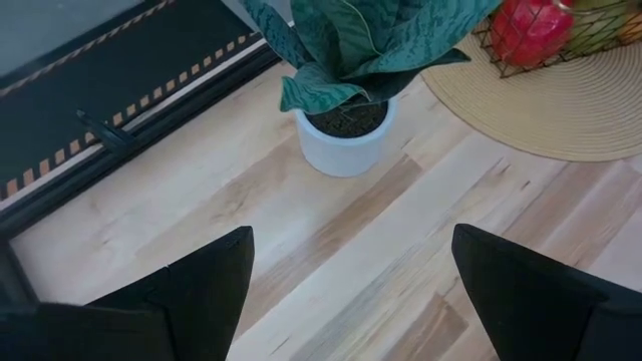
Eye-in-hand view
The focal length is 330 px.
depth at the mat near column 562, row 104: 15.3 in.
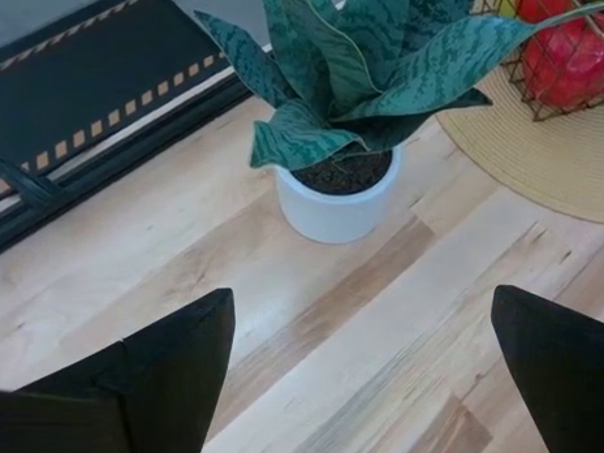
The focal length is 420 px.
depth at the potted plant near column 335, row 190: 11.8 in.
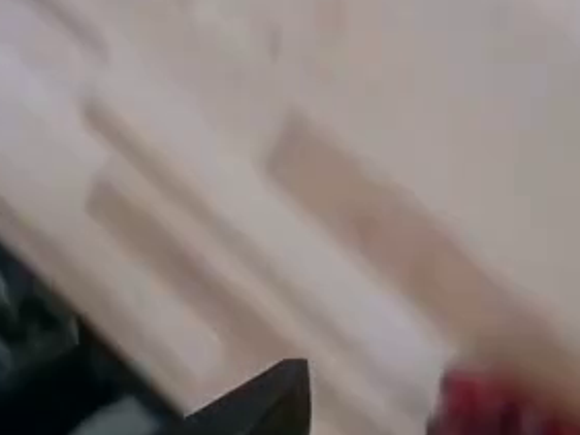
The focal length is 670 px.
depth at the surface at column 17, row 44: 16.4 in.
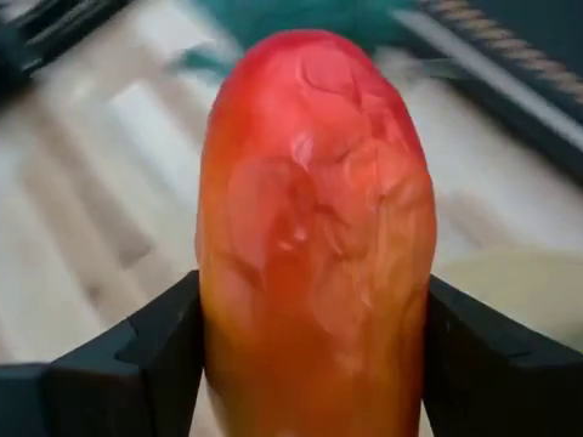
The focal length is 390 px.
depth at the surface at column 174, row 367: 2.9 in.
